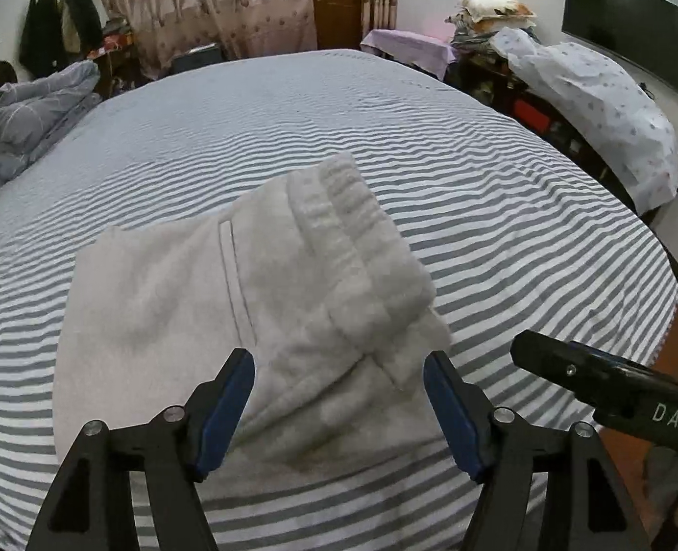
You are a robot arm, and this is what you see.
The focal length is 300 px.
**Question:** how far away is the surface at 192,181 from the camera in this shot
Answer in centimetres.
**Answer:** ~35.3 centimetres.

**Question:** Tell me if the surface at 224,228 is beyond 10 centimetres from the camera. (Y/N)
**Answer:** Y.

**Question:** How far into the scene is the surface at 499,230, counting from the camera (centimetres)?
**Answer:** ~30.5 centimetres.

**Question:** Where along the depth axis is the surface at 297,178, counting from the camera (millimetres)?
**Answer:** ~192 millimetres.

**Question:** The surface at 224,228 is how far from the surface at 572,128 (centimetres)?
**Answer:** ~171.0 centimetres.

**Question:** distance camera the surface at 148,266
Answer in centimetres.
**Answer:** ~19.7 centimetres.

